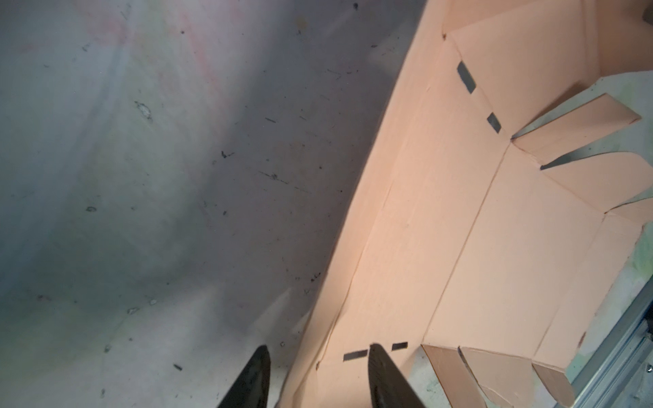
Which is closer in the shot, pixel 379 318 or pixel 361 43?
pixel 361 43

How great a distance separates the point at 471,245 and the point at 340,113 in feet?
0.42

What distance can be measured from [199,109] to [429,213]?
0.463 ft

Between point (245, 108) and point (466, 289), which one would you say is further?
point (466, 289)

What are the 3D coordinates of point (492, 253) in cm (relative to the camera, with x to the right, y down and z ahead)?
(13.4, 2.2, 17.5)

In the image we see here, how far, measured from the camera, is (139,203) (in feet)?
0.35

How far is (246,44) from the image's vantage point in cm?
11.1

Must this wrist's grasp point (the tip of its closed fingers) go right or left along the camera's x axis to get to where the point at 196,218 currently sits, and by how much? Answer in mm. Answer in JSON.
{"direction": "left", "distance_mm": 61}

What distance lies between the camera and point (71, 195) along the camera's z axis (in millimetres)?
100

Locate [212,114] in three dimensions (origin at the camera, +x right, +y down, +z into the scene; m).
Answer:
(-0.051, -0.049, 0.111)

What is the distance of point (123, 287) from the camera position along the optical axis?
0.11m

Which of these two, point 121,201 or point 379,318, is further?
point 379,318

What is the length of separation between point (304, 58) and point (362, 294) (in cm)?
12.8

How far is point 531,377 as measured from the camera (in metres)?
0.20

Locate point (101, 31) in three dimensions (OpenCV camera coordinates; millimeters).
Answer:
(-90, -74, 95)

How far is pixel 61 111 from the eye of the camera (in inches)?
3.75

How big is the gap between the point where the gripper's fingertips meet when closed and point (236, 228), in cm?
7.0

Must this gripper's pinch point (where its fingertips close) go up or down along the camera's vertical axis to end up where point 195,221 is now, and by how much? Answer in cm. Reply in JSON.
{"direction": "up", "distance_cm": 5.1}

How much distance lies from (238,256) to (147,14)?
10.9cm

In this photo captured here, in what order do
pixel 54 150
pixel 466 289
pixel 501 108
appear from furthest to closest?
pixel 466 289 > pixel 501 108 > pixel 54 150

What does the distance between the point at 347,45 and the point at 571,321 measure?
1.059 ft

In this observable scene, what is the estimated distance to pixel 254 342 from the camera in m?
0.14

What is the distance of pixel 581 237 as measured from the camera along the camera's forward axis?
0.686ft

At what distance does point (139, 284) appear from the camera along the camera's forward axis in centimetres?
11.3

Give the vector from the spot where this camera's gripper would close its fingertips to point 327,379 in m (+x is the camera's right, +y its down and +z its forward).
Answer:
(0.007, 0.041, 0.050)

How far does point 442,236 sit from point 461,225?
1.7 cm

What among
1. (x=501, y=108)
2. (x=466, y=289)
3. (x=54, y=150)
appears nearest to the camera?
(x=54, y=150)
